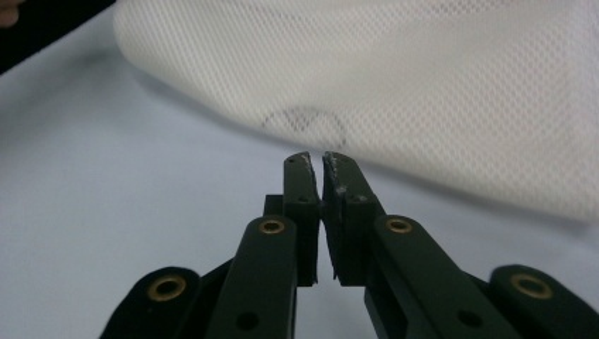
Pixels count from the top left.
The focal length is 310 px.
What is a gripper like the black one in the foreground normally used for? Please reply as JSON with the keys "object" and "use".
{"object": "gripper", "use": "grasping and holding objects"}
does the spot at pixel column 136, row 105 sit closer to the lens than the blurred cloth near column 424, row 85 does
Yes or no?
No
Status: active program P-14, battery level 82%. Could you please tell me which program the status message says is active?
The active program is P-14.
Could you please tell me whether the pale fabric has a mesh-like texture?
Yes, the pale fabric has a mesh-like texture.
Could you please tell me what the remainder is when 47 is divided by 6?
The remainder is 5 when 47 is divided by 6.
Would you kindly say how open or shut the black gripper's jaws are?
Nearly shut
